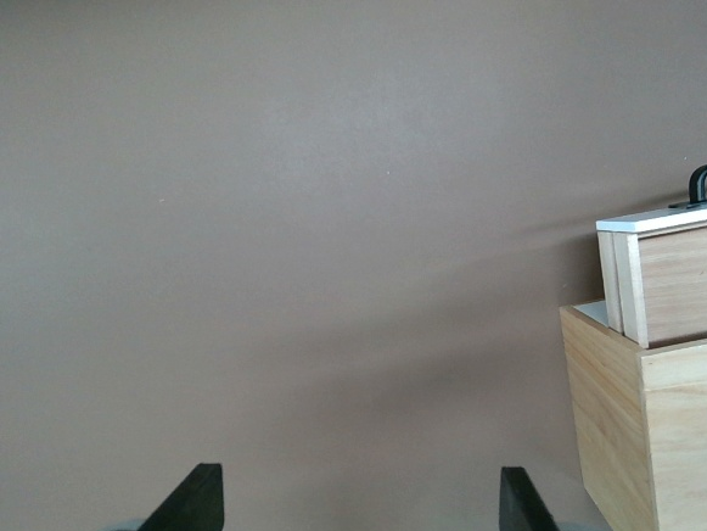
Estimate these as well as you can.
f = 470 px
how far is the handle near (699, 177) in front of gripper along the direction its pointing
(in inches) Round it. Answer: I'd say 10 in.
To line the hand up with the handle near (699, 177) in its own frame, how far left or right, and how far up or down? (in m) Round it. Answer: Go 0.28 m right and 0.15 m up.
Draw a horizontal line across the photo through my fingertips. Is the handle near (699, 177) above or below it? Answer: In the photo, the handle near (699, 177) is above the fingertips.
